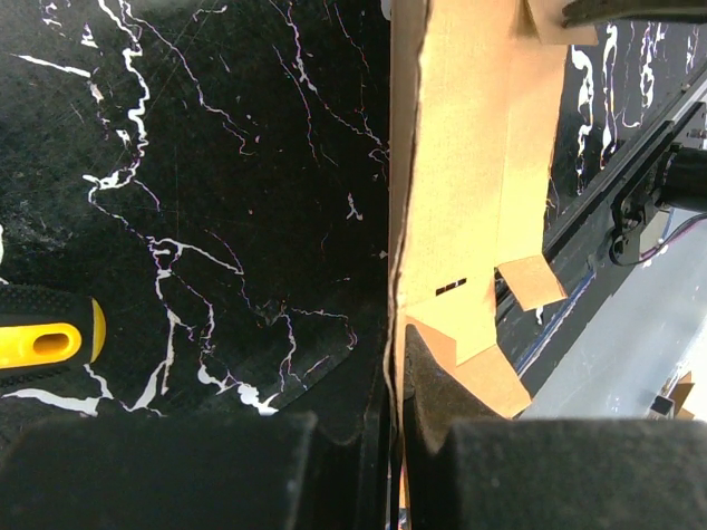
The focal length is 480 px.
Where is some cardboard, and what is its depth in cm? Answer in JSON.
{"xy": [477, 56], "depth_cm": 25.9}
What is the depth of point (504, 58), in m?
0.272
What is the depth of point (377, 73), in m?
0.224
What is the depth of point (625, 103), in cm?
40.9
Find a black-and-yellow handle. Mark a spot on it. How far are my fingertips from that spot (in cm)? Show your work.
Where the fingertips would meet: at (393, 330), depth ~ 14.9 cm
Black-and-yellow handle: at (18, 329), depth ~ 13.1 cm
Ahead = object depth - fingertip depth = 13.1 - 14.9 = -1.8 cm
Right of the fingertips ~ -10.3 cm
Down from the fingertips ~ -0.2 cm
Distance = sqrt(ahead**2 + right**2 + down**2) = sqrt((-1.8)**2 + (-10.3)**2 + (-0.2)**2) = 10.5 cm
